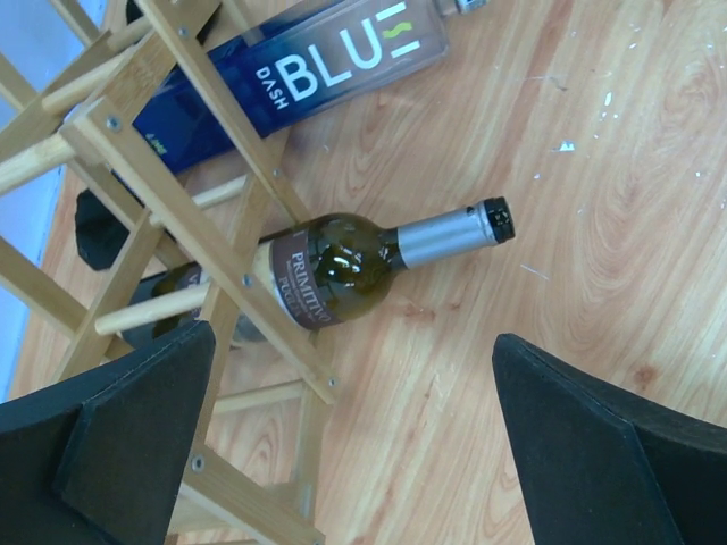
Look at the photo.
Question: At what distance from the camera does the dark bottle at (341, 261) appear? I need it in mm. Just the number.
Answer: 308

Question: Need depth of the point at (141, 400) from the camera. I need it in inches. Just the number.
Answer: 4.0

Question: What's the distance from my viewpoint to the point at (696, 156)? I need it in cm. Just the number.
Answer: 33.2

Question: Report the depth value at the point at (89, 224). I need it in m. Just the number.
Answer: 0.461

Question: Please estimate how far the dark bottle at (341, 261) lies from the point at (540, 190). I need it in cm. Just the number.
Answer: 16.6

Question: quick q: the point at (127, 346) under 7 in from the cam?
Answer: No.

